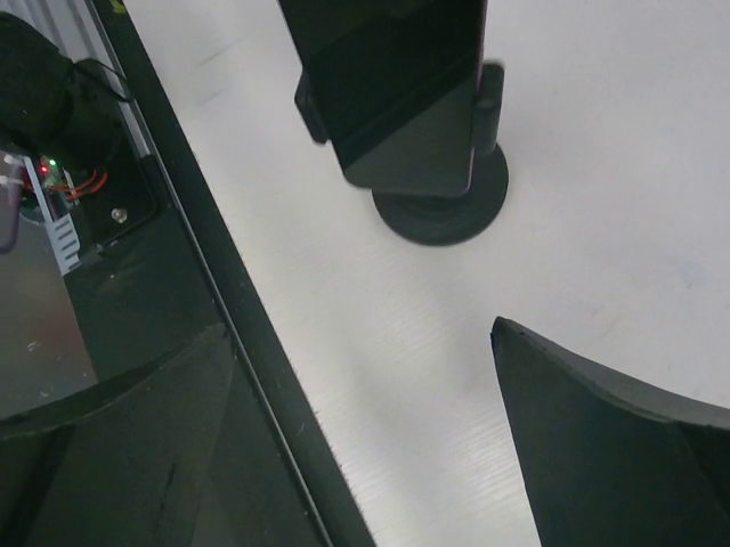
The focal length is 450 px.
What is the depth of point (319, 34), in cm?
17.4
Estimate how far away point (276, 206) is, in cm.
40.1
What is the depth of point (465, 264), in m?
0.362
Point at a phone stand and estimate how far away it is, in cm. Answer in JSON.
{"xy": [435, 221], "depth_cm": 36.3}
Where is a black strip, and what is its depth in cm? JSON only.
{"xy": [325, 483], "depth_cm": 35.0}
